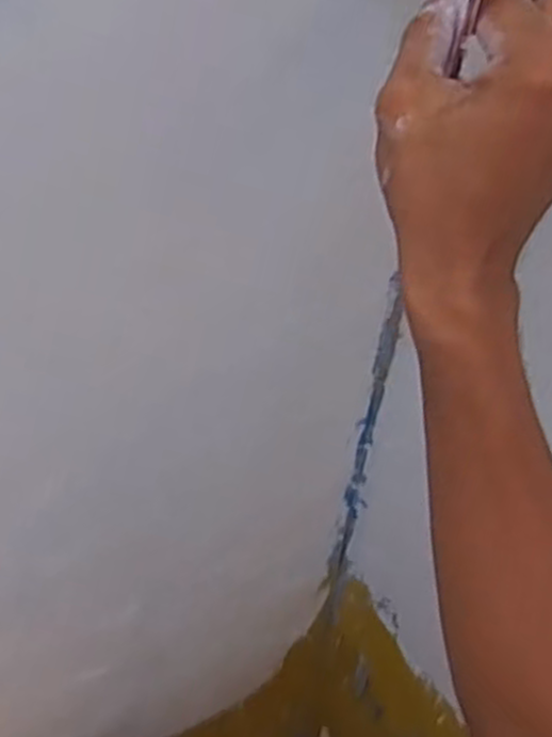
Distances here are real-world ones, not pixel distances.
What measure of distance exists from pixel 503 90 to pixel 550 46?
0.063 feet

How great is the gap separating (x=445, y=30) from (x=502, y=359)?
0.414ft

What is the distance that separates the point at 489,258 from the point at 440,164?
4.2 cm

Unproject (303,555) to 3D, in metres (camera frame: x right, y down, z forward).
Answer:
(0.029, 0.205, 0.871)

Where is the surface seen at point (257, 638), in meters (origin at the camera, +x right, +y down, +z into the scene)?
(-0.022, 0.333, 0.966)

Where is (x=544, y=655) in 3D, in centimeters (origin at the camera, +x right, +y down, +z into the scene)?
(11.2, 12.2, 34.0)

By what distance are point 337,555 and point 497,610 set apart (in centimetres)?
60.2

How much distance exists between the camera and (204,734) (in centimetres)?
145.3

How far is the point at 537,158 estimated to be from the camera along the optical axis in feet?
1.095

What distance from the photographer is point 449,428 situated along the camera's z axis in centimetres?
36.0

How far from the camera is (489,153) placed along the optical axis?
32.9 centimetres

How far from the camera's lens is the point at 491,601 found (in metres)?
0.357

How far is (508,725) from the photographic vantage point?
348 millimetres

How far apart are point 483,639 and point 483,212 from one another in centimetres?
17.7

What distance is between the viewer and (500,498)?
1.147ft

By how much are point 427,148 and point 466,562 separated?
0.557ft

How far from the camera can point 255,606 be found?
35.23 inches

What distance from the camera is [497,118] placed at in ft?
1.068
